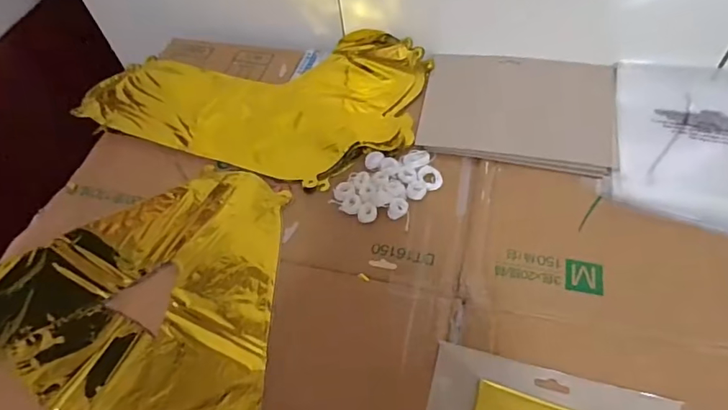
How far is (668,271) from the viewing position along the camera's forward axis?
18.42 inches

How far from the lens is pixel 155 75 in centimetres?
69.7

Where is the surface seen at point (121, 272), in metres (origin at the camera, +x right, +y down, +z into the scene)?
(-0.248, 0.069, 0.513)

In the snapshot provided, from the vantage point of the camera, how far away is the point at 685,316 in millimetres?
446

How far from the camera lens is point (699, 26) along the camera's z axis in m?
0.581

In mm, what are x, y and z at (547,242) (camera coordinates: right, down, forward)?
(183, 38, 499)

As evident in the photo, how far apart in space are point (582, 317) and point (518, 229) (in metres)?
0.104

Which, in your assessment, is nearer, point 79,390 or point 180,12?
point 79,390

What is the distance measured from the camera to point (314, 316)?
0.466 m

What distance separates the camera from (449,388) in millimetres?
424

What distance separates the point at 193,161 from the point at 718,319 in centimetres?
56.5

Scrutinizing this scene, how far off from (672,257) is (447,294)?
217 millimetres

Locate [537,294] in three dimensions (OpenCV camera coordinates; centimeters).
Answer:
(16.2, 8.4, 46.7)

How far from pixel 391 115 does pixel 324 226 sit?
0.172 metres

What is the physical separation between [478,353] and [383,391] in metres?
0.090

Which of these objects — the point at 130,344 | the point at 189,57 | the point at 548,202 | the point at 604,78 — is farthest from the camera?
the point at 189,57

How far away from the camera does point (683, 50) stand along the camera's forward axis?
1.995 feet

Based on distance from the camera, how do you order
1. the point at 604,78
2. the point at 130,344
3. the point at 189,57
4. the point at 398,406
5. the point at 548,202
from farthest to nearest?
1. the point at 189,57
2. the point at 604,78
3. the point at 548,202
4. the point at 130,344
5. the point at 398,406

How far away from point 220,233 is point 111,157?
207 millimetres

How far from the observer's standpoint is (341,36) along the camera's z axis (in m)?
0.686

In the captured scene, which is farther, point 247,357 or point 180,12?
point 180,12

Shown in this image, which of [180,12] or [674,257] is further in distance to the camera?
[180,12]

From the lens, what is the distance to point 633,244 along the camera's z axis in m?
0.487
